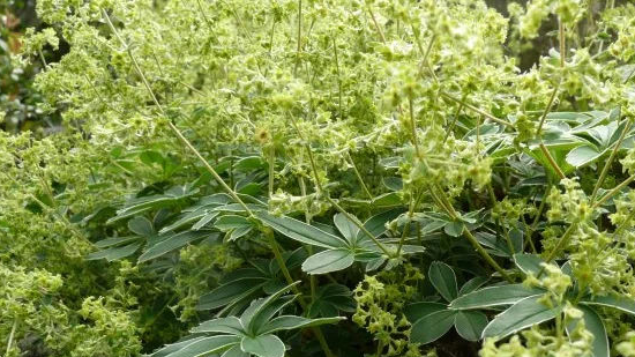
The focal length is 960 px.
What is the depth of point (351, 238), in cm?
32.4
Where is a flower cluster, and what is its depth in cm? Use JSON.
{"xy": [391, 320], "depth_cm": 30.2}
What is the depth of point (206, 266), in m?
0.361
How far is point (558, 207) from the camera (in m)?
0.275
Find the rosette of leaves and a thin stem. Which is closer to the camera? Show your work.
Rosette of leaves: at (230, 344), depth ≈ 28.7 cm
Thin stem: at (167, 118), depth ≈ 31.6 cm
Compare the depths: 28.7 < 31.6
Answer: rosette of leaves
